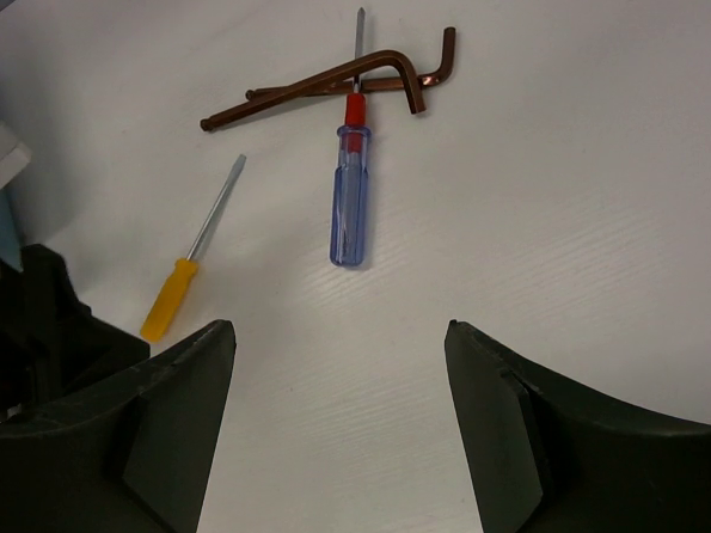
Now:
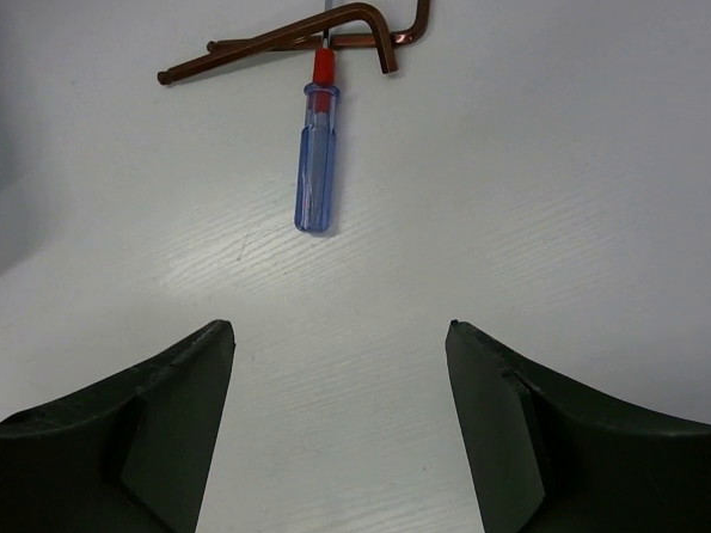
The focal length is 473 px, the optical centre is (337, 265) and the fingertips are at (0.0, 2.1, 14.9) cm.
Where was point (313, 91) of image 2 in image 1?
[346, 133]
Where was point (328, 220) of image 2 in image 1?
[361, 254]
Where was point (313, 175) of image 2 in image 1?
[347, 212]
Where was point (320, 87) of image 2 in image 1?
[352, 129]
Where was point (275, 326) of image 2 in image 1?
[312, 358]
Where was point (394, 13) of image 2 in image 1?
[421, 58]
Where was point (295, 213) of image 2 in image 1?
[330, 248]
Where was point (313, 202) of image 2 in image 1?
[347, 237]
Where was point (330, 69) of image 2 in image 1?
[361, 112]
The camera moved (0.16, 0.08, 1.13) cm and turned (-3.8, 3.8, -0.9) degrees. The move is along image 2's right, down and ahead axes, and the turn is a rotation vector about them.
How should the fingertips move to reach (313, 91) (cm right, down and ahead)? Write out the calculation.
Same point in image 1: (346, 133)
Lens distortion: small
Corrected for the turn = (346, 133) rotated by (3.8, -3.8, 0.9) degrees = (317, 98)
Parallax in y = 98 - 91 = 7 px, too small to triangulate
Depth ≈ 29.9 cm
Right of the camera = (x - centre x) · depth / focal length = (313 - 337) · 29.9 / 473 = -1.5 cm
Down from the camera = (y - centre y) · depth / focal length = (91 - 265) · 29.9 / 473 = -11.0 cm
Offset = (right, down, depth) - fingertips = (-1.5, -11.0, 29.9) - (0.0, 2.1, 14.9) = (-1.5, -13.1, 15.0) cm
Would the fingertips close on that exact spot? no
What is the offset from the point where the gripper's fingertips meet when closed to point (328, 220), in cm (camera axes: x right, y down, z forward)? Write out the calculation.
Same point in image 1: (361, 254)
Lens distortion: small
Corrected for the turn = (361, 254) rotated by (3.8, -3.8, 0.9) degrees = (330, 223)
Parallax in y = 223 - 220 = 3 px, too small to triangulate
Depth ≈ 30.5 cm
Right of the camera = (x - centre x) · depth / focal length = (328 - 337) · 30.5 / 473 = -0.6 cm
Down from the camera = (y - centre y) · depth / focal length = (220 - 265) · 30.5 / 473 = -2.9 cm
Offset = (right, down, depth) - fingertips = (-0.6, -2.9, 30.5) - (0.0, 2.1, 14.9) = (-0.6, -5.0, 15.6) cm
Would the fingertips close on that exact spot? no
